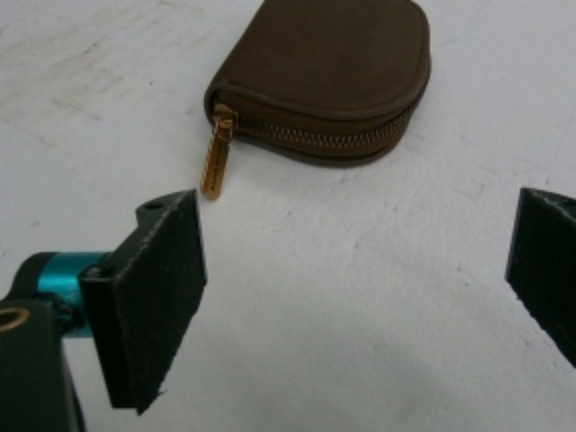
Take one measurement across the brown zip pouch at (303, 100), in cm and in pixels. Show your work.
Actual size: about 8.6 cm
Edges: (205, 100), (419, 100)
Size in the image = 419 - 205 = 214 px
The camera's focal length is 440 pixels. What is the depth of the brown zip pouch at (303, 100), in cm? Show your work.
Distance = focal length * actual size / size in the image = 440 * 8.6 / 214 = 17.7 cm
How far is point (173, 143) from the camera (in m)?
0.187
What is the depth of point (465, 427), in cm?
12.3
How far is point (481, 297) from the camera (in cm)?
14.9
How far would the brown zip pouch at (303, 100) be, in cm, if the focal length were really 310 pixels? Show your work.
Distance = focal length * actual size / size in the image = 310 * 8.6 / 214 = 12.5 cm
